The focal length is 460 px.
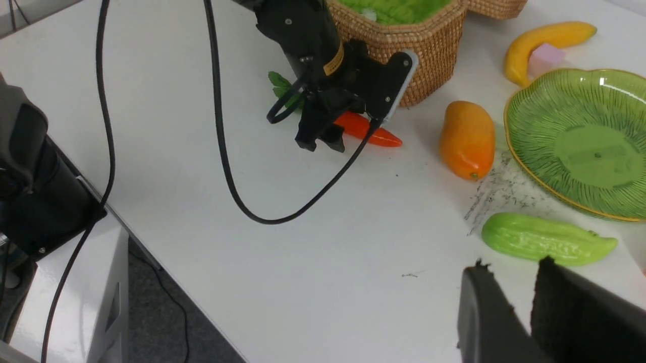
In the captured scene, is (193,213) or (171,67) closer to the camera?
(193,213)

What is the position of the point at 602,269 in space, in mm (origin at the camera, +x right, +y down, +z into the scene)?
(289, 86, 493)

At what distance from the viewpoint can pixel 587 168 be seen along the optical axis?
22.58 inches

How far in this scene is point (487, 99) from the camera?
66.0 cm

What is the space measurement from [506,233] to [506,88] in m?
0.282

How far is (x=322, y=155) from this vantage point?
61.2 centimetres

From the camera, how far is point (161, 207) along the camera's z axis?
0.576 m

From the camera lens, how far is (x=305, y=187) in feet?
1.909

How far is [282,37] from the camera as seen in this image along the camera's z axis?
0.400 m

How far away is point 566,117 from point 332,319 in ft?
1.363

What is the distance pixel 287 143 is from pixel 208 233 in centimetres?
16.5

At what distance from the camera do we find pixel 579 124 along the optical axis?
615 millimetres

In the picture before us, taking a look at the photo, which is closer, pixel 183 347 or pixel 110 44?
pixel 110 44

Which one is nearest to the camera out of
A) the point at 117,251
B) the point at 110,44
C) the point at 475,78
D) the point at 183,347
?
the point at 117,251

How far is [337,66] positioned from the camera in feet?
1.516

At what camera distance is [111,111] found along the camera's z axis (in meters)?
0.691

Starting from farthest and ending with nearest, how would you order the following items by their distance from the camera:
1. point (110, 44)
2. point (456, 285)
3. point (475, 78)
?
point (110, 44)
point (475, 78)
point (456, 285)

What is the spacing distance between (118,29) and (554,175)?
2.457ft

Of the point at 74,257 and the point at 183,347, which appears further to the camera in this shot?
the point at 183,347

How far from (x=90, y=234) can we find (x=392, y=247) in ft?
1.216

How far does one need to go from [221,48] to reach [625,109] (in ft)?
1.999

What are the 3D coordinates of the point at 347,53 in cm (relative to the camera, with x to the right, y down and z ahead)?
(1.6, -14.5, 48.4)

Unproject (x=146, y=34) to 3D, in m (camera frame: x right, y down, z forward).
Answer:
(-0.325, -0.272, 0.804)
